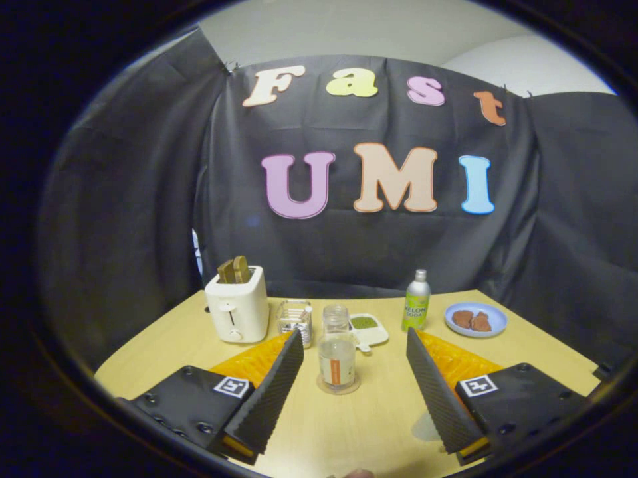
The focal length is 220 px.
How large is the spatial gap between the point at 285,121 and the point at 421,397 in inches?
43.37

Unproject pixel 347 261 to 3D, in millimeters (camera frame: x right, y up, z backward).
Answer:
(109, -99, -839)

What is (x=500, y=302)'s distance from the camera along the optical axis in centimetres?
73.0

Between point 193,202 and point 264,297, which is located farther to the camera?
point 193,202

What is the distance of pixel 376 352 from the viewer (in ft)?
1.31

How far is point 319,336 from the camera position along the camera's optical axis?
19.34 inches

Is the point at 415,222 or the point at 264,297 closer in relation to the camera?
the point at 264,297

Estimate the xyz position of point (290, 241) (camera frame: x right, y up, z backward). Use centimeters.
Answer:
(-11.3, -1.3, -85.8)

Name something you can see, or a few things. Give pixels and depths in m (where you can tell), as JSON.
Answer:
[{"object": "blue plate", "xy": [476, 319], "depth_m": 0.443}, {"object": "round coaster", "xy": [338, 387], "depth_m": 0.294}, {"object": "clear glass cup", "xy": [295, 320]}, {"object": "white toaster", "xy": [238, 311], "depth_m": 0.432}, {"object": "clear bottle", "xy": [337, 355]}, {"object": "wooden table", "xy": [357, 425]}]

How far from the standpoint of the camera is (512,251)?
2.320 feet

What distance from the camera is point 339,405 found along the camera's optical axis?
10.01 inches

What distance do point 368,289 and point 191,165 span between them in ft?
3.16

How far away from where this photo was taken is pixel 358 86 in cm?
76.5

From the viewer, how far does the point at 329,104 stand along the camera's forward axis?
0.79 m

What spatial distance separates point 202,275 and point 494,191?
140.4cm

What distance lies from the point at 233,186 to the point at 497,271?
1252mm

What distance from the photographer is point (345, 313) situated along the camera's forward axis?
0.31m
